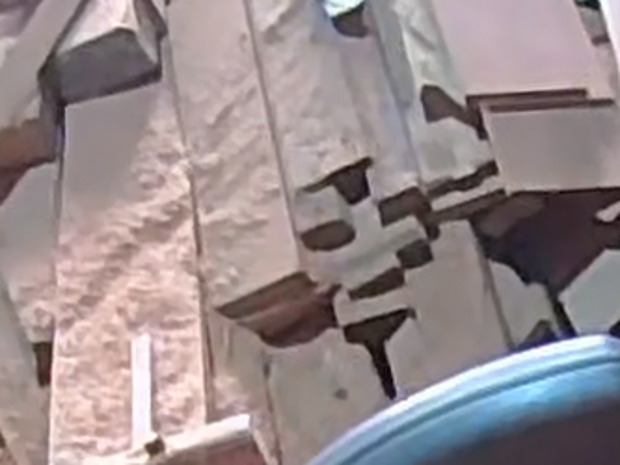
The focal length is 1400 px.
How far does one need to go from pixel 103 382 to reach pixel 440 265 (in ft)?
1.207

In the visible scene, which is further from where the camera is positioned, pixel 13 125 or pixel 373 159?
pixel 13 125

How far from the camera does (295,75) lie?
61.42 inches

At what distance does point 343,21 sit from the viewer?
1549mm

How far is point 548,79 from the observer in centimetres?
145.3

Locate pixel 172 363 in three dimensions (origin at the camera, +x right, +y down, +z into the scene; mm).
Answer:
(-132, 125, 1342)

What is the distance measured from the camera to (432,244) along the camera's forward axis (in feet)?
4.783

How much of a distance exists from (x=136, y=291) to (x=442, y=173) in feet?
1.088

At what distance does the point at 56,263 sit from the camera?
148.6 centimetres

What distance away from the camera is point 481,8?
1.520 m

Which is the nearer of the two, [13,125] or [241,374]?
[241,374]

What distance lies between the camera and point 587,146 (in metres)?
1.427

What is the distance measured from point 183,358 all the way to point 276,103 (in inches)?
13.70

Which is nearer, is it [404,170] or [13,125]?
[404,170]

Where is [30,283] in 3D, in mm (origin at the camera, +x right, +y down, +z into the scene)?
(-297, 55, 1481)

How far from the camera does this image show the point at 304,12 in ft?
5.179

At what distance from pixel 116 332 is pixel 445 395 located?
0.985m

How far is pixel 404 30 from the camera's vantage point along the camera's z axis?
4.953 feet

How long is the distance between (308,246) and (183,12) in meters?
0.404

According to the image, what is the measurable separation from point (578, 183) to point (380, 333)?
0.252 m

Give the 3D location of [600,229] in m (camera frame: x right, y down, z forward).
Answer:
(0.285, -0.003, 1.412)
